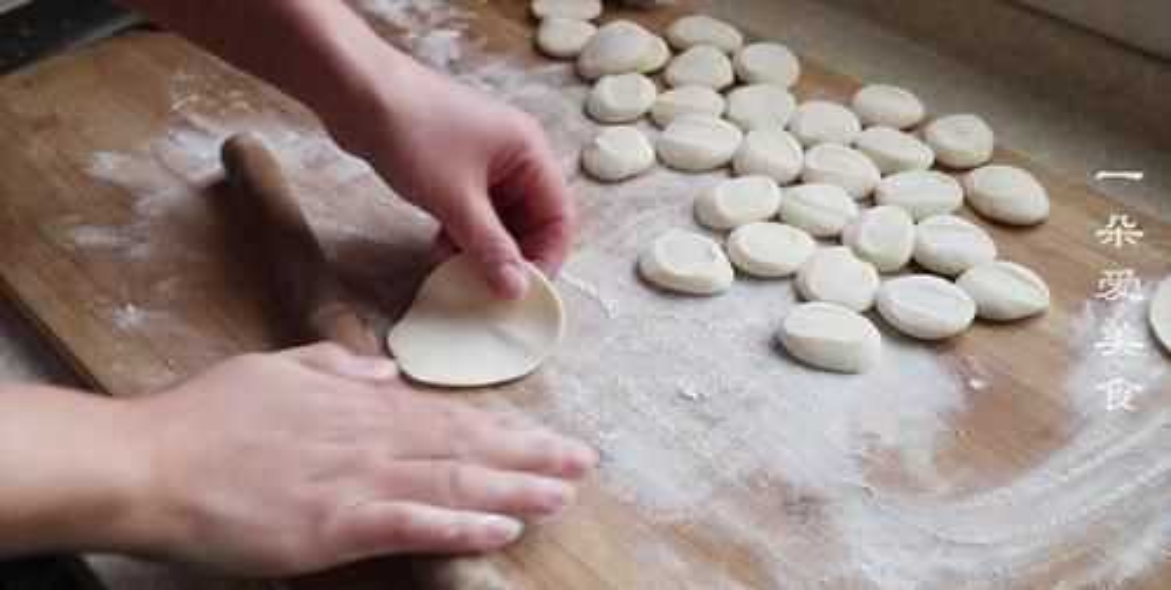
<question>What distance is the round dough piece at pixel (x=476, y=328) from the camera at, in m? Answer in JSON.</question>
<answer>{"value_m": 0.823}</answer>
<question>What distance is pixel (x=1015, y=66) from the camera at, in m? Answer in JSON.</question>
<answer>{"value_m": 1.007}</answer>
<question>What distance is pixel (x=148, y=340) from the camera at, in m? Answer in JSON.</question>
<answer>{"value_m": 0.826}</answer>
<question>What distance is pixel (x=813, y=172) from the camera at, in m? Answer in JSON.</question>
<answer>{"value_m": 0.907}</answer>
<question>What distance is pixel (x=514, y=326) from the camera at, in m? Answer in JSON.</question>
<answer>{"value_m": 0.826}</answer>
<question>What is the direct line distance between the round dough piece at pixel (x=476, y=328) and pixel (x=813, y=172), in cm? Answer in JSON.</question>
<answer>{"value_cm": 18.5}</answer>
